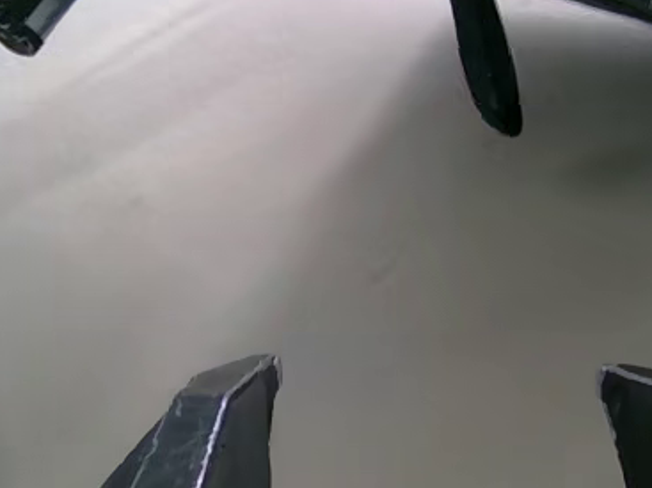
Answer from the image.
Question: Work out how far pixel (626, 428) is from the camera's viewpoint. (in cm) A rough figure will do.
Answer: About 9 cm from the camera.

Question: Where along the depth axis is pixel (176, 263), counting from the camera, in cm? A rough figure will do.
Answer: It's about 22 cm away.

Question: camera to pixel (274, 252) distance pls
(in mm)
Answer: Approximately 202 mm.

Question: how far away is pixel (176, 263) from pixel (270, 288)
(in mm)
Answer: Roughly 39 mm in a straight line.

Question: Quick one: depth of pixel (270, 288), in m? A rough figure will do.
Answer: Roughly 0.19 m.

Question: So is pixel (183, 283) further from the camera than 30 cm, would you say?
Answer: no

